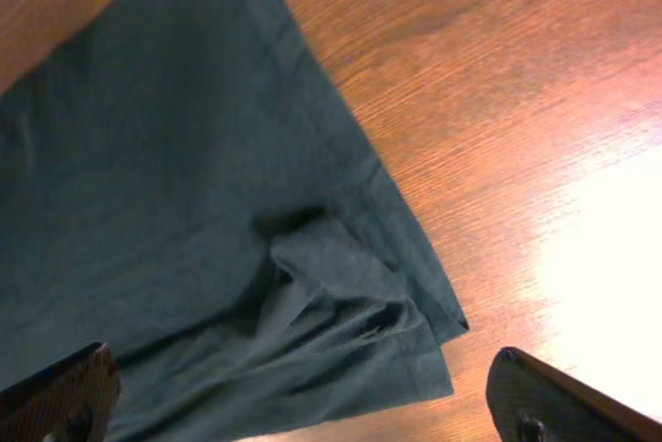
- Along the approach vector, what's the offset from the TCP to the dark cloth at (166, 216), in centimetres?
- I'd say 21.7 centimetres.
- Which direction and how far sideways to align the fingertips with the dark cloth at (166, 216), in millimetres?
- 111 millimetres to the left, approximately.
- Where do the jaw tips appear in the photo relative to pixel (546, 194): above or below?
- The jaw tips appear below pixel (546, 194) in the photo.
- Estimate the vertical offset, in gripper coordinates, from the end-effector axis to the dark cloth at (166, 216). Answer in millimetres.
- Shift 58 millimetres down.
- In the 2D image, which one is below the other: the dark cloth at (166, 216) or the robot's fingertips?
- In the 2D image, the robot's fingertips are below the dark cloth at (166, 216).
